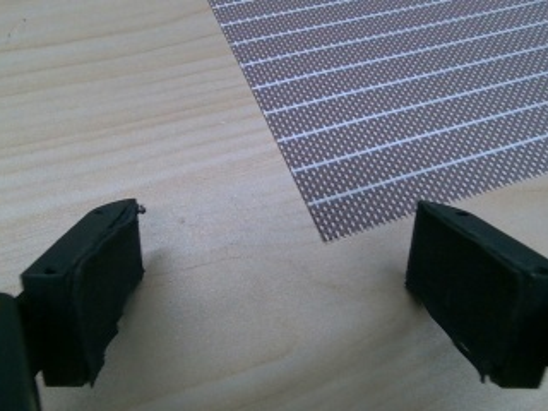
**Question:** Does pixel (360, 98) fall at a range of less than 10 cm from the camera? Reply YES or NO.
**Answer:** NO

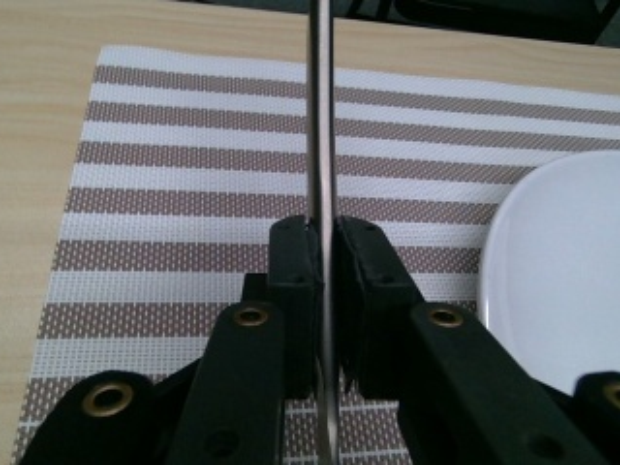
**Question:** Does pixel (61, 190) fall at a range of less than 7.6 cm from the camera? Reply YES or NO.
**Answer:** NO

